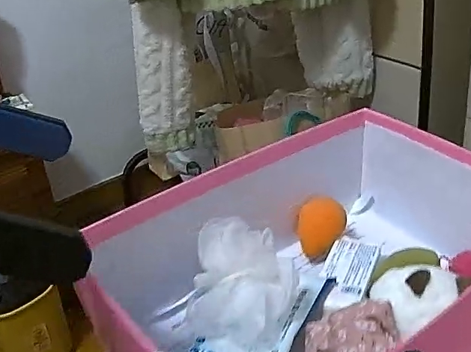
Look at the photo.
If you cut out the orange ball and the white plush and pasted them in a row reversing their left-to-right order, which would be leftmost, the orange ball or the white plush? the white plush
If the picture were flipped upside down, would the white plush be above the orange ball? yes
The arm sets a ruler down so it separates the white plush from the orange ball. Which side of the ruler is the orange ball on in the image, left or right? left
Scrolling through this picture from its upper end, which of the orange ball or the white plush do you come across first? the orange ball
